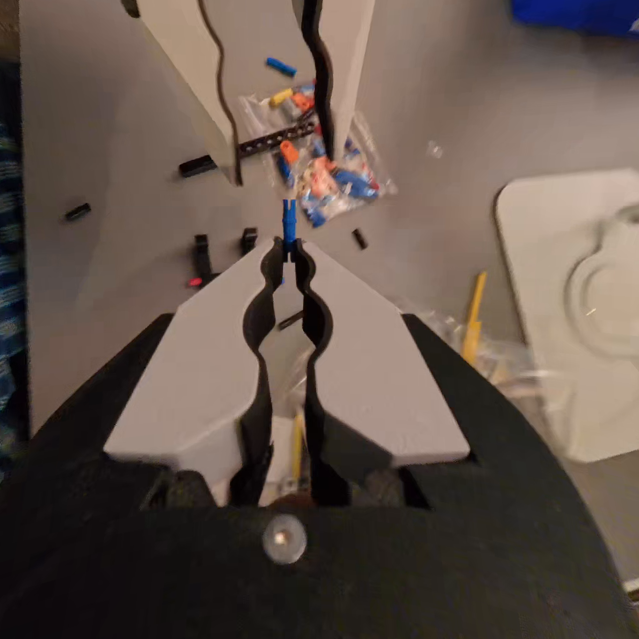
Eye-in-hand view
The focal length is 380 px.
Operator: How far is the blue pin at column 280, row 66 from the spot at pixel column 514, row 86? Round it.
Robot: 21 cm
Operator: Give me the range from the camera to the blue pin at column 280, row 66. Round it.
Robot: 27 cm
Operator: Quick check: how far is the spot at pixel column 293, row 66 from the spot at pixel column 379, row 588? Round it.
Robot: 33 cm
